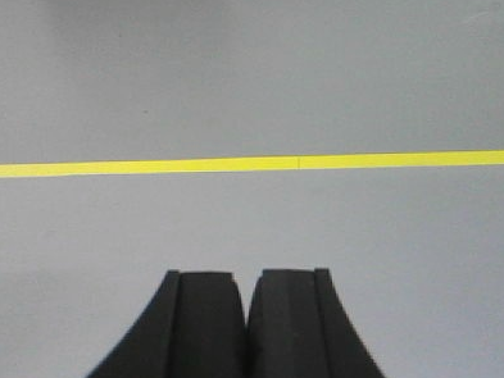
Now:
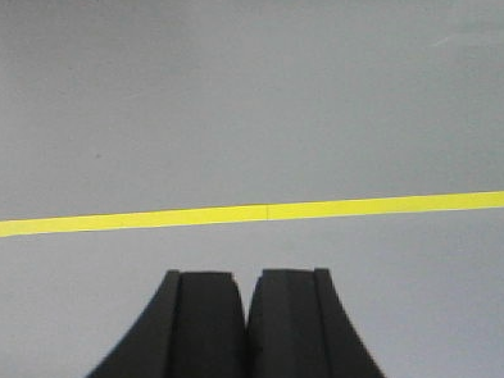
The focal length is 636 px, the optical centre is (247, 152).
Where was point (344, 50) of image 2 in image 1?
[376, 25]
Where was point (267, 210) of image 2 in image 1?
[298, 161]
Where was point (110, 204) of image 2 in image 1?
[156, 152]
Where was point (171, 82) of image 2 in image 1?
[212, 50]
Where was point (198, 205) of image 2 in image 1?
[235, 155]
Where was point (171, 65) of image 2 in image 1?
[213, 35]
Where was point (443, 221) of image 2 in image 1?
[460, 173]
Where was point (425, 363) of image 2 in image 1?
[435, 288]
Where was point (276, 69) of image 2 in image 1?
[311, 40]
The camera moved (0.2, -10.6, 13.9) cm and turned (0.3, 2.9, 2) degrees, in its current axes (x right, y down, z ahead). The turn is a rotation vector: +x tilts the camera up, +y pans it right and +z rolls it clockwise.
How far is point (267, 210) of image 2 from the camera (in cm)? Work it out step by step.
Same point in image 1: (298, 161)
Lens distortion: small
Without the rotation = (298, 161) rotated by (-0.3, -2.9, -2) degrees = (266, 163)
Disparity in y = 163 - 210 = -47 px
Pixels from centre = 163 - 152 = 11 px
Depth = (focal length · move down - pixels from centre · move ahead) / disparity = (636 · (-10.6) - 11 · 13.9) / (-47) = (-6741.6 - 152.9) / (-47) = -6894.5 / (-47) = 146.7 cm
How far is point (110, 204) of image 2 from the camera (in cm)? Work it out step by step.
Same point in image 1: (156, 152)
Lens distortion: small
Without the rotation = (156, 152) rotated by (-0.3, -2.9, -2) degrees = (123, 159)
Disparity in y = 159 - 204 = -45 px
Pixels from centre = 159 - 152 = 7 px
Depth = (focal length · move down - pixels from centre · move ahead) / disparity = (636 · (-10.6) - 7 · 13.9) / (-45) = (-6741.6 - 97.3) / (-45) = -6838.9 / (-45) = 152.0 cm
